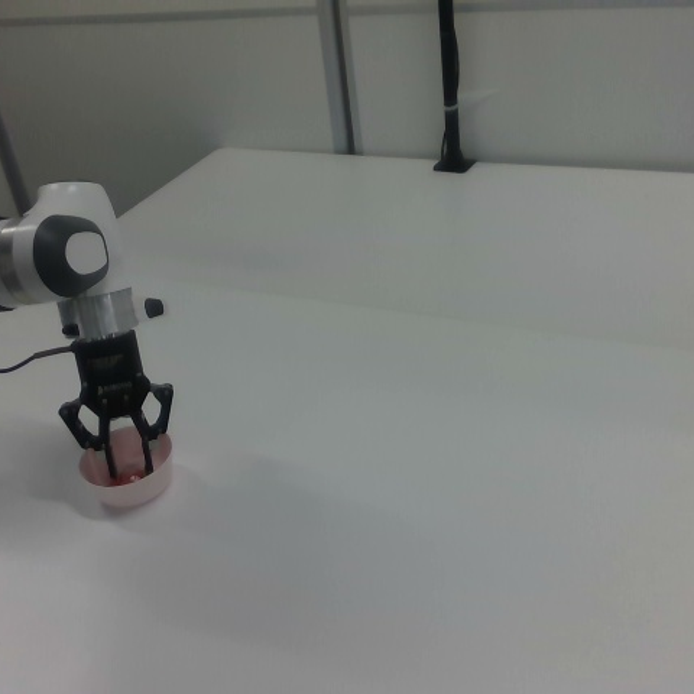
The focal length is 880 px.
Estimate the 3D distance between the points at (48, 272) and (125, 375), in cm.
17.6
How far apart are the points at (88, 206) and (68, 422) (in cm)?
26.3
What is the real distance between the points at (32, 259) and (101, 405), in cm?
22.2
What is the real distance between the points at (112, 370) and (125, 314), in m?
0.068
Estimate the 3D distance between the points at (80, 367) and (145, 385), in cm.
8.0
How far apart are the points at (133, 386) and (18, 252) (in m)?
0.230
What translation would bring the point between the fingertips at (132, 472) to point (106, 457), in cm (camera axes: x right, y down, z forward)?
-2.9, -2.0, -1.5
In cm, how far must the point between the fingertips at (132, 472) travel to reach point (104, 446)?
5.1
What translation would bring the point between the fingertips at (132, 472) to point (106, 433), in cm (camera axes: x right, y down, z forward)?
-2.5, -5.1, -2.8
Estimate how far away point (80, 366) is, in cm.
104.0
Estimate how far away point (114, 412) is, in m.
1.067
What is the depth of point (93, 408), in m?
1.062
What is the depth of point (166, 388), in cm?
107.2
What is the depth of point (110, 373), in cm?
103.3
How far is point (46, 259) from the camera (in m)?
0.911
